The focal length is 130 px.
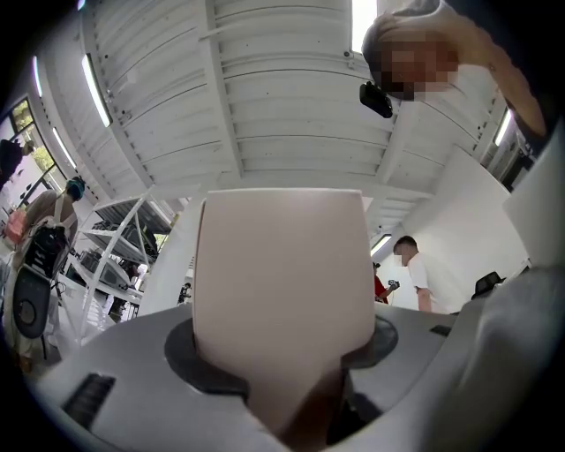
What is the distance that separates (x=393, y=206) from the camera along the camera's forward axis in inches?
84.36

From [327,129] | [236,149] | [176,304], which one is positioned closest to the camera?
[176,304]

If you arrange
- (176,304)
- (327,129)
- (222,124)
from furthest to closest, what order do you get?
1. (327,129)
2. (222,124)
3. (176,304)

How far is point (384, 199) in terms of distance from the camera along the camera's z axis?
1771mm

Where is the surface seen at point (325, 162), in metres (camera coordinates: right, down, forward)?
(0.573, -0.867, 1.681)

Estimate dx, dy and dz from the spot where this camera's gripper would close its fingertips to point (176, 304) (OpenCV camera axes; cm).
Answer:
(-103.7, 69.8, 85.6)

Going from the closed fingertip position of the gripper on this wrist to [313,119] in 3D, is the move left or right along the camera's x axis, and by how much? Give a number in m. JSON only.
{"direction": "right", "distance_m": 0.338}

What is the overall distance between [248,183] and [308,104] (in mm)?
1224

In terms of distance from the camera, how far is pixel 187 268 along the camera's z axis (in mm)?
1193

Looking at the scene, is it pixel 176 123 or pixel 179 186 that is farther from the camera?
pixel 179 186

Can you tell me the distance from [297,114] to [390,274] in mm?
3865

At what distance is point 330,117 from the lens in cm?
122.0

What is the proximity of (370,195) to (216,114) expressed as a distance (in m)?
2.21

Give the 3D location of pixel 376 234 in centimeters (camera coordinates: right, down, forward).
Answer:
(224.9, 20.1, 284.1)

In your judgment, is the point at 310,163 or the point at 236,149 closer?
the point at 236,149

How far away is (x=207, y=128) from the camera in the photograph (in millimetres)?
1337

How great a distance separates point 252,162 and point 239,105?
76.0cm

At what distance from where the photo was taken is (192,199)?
4.926ft

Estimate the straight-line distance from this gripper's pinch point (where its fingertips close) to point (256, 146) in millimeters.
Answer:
1848

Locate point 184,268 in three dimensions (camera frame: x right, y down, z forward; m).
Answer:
(-1.020, 0.440, 1.151)

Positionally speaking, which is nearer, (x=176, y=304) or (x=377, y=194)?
(x=176, y=304)

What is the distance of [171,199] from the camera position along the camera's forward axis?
1949 millimetres

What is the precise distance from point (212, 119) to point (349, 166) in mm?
1896

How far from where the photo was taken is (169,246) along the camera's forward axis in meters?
1.08

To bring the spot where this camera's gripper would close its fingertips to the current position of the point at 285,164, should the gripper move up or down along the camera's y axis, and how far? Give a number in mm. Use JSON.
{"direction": "up", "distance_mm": 909}

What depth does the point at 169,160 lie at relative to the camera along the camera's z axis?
1640 mm

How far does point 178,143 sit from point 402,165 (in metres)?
3.29
